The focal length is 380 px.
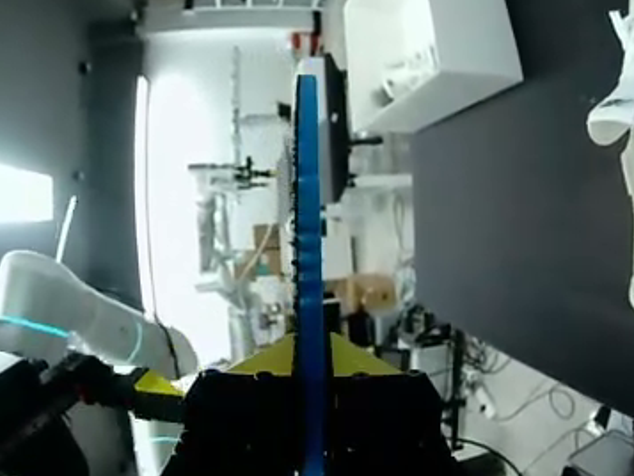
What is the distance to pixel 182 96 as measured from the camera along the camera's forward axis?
179.91 inches

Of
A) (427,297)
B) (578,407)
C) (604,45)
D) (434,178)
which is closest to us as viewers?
(604,45)

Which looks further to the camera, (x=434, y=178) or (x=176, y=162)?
(x=176, y=162)

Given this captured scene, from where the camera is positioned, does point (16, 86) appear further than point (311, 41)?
No

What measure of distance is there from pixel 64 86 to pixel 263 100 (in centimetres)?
264.3

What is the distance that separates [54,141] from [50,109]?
380mm

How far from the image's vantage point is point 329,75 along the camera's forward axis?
1621 mm

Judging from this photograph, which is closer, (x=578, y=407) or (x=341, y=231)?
(x=578, y=407)

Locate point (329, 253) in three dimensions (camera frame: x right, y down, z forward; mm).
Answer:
(130, 160, 3988)

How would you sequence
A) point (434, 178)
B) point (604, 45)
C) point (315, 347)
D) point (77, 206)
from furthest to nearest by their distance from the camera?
point (77, 206)
point (434, 178)
point (604, 45)
point (315, 347)

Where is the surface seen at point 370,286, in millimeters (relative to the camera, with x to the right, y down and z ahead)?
(410, 380, 2882)

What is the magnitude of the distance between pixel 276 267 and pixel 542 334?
4134 mm

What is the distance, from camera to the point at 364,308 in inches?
110.36

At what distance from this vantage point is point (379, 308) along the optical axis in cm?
270.7

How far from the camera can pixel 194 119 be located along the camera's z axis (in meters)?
4.63

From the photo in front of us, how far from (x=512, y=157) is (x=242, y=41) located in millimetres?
5086

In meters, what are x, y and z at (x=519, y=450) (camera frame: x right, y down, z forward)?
(0.953, 1.038, 1.397)

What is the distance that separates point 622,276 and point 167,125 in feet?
16.73

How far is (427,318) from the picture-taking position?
2.10 m

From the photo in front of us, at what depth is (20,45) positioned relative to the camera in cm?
243.2

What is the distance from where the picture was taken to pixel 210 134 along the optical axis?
15.351 ft

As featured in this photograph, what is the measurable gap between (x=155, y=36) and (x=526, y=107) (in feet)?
17.70

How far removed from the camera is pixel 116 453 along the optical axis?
4.28 metres
